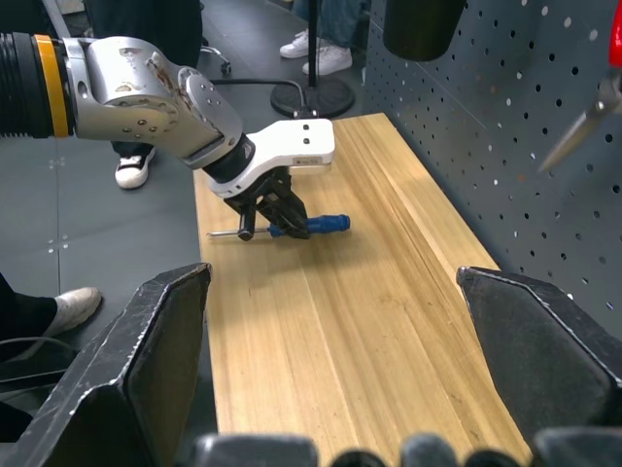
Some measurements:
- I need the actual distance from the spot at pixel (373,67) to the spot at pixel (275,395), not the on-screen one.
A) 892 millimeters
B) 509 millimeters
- B
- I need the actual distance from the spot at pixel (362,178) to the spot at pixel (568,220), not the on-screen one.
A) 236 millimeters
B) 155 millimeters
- A
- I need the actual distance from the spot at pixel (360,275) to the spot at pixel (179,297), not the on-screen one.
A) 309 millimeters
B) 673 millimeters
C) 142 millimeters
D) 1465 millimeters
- A
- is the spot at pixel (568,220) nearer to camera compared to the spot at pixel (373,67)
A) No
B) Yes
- B
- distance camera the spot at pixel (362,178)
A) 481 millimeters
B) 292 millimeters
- A
